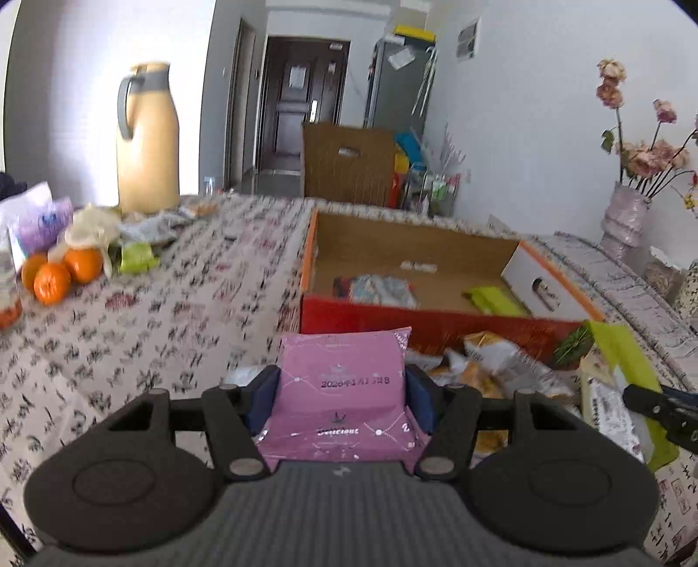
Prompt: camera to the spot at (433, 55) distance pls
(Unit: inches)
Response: approx. 94.2 inches

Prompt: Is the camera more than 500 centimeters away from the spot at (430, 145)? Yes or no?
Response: no

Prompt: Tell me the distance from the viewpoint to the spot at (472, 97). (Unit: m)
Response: approx. 1.787 meters

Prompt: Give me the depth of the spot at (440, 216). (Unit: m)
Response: approx. 2.223 meters

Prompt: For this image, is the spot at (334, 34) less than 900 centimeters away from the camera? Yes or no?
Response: yes

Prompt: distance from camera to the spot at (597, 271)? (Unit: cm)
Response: approx. 60.9 centimeters

